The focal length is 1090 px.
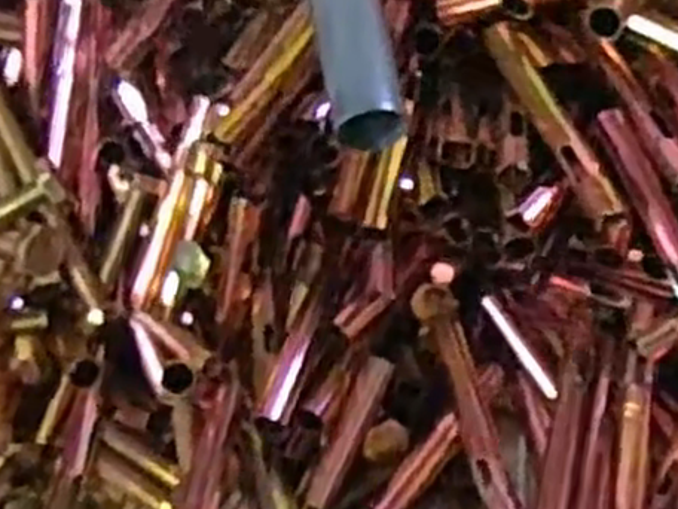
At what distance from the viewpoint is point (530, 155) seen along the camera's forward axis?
0.351 meters

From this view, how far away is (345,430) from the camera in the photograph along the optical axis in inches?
14.79

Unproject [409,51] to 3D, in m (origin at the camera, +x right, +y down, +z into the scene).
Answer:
(0.026, -0.074, 0.391)

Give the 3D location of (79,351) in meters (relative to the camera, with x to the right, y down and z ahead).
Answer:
(-0.094, 0.035, 0.414)

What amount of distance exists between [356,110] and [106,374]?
162 mm

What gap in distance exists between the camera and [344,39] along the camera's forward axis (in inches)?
13.68

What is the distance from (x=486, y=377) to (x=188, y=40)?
16.9 cm

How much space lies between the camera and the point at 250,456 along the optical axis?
0.379 metres

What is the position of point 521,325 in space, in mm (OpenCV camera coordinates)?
(66, 25, 389)

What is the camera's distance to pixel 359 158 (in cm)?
37.8

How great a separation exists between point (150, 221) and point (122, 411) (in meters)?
0.075

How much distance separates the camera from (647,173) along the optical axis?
0.347 metres

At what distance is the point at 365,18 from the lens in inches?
13.83

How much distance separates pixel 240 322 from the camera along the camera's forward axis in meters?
0.405

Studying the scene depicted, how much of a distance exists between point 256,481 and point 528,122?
0.494ft

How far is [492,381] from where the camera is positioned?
1.288ft
